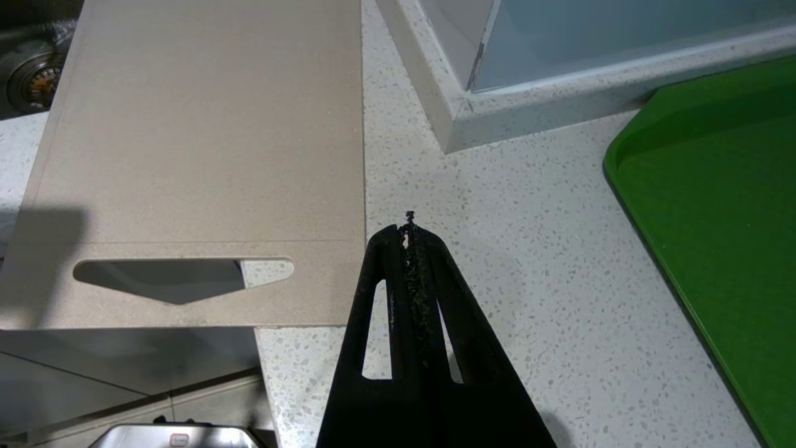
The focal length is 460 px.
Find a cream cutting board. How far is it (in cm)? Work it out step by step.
Position in the image: (200, 161)
Edge pixels: (34, 164), (362, 164)
Size in pixels = 362 − 34 = 328 px
Actual size ≈ 25.1 cm
Depth = focal length × actual size / size in pixels = 460 × 25.1 / 328 = 35.2 cm
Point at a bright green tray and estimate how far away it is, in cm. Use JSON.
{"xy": [708, 164], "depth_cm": 36.2}
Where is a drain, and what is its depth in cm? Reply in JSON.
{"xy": [33, 84], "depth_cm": 64.6}
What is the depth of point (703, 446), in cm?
27.9
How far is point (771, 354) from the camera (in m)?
0.30
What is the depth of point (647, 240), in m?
0.33
